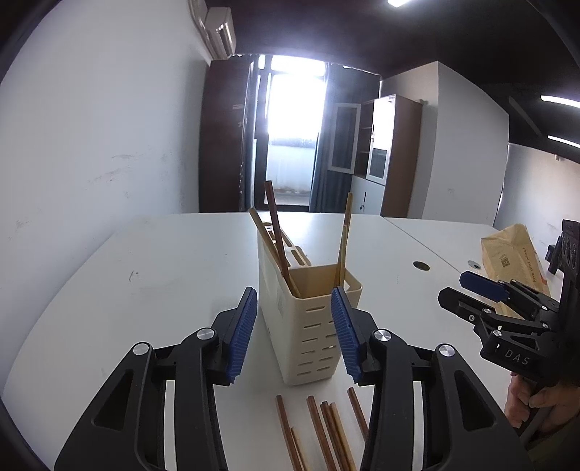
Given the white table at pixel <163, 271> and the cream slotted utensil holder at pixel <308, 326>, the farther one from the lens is the white table.
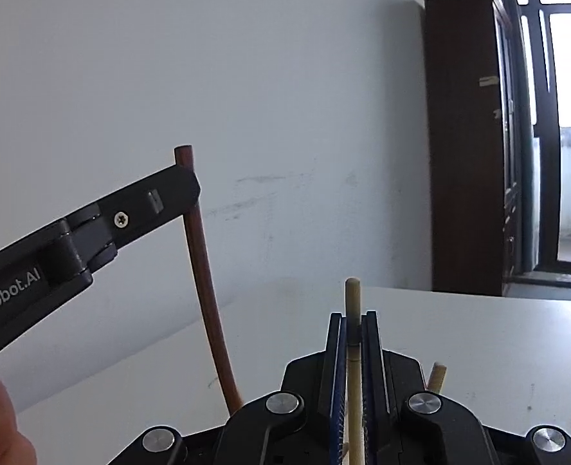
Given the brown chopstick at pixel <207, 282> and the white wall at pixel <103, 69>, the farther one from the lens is the white wall.
